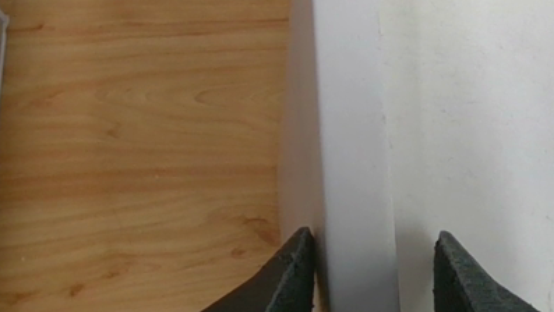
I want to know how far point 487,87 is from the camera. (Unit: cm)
About 18.0 cm
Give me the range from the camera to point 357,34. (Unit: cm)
About 14.3 cm
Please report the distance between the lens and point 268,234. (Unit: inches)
About 15.3 in
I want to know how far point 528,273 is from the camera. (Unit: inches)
About 6.5 in
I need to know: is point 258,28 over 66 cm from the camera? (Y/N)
N
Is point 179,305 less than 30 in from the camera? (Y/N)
Y
